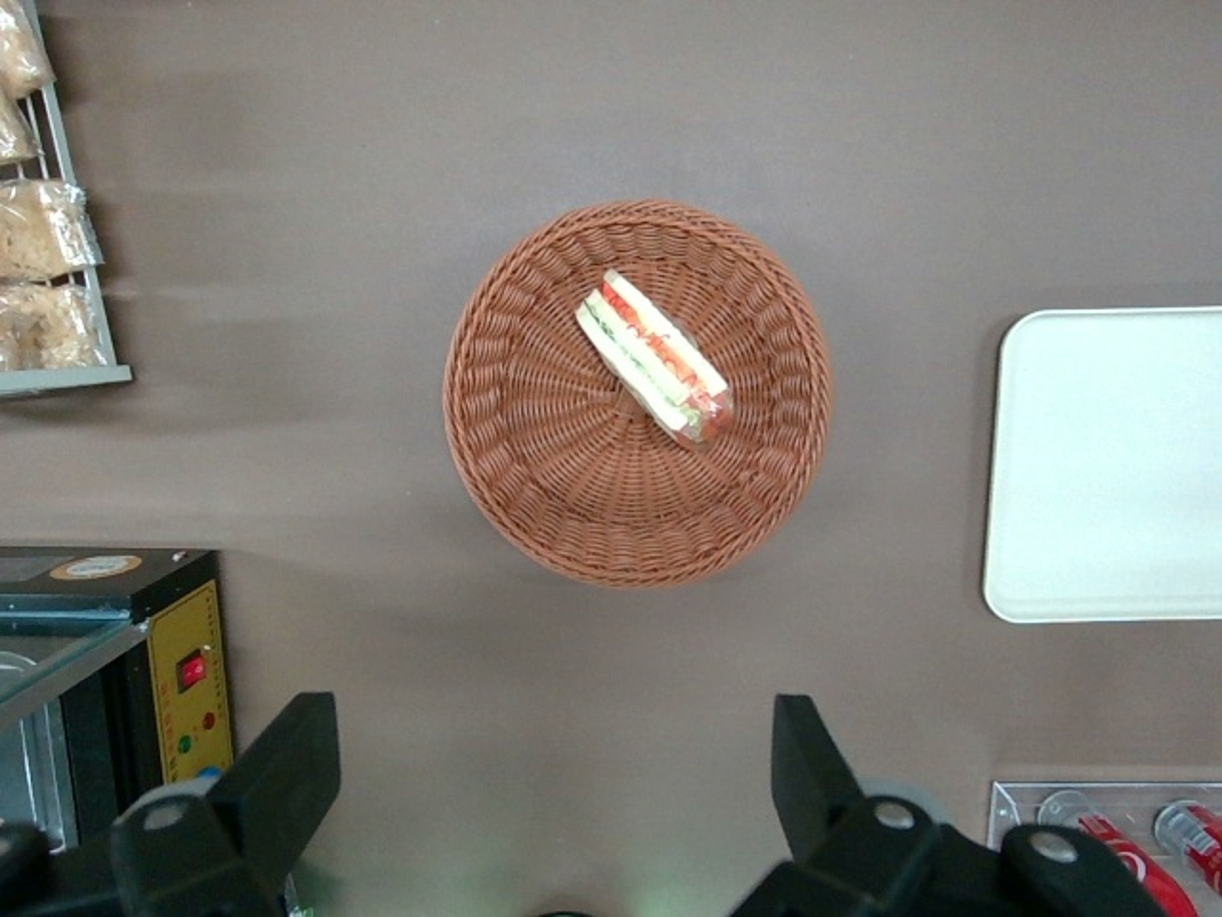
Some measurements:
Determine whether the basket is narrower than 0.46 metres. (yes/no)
yes
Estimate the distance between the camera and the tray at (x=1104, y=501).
Along the camera's viewing axis, the tray at (x=1104, y=501) is 0.626 metres out.
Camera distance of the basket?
Along the camera's viewing axis, the basket is 0.611 metres out.
